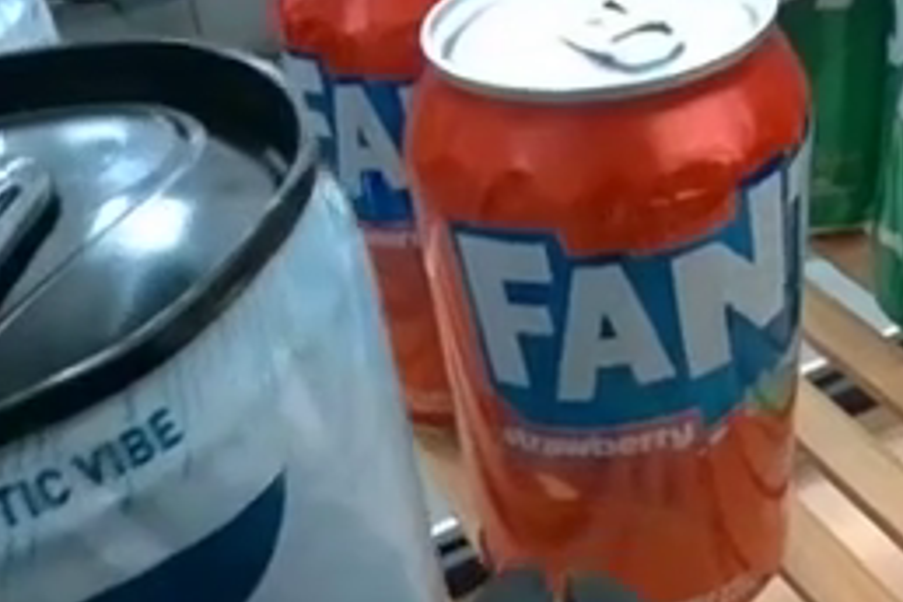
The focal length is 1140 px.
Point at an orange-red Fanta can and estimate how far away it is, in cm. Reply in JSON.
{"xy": [607, 110], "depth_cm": 15.6}
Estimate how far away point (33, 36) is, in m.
0.133
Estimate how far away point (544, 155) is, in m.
0.159
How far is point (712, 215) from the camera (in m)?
0.162
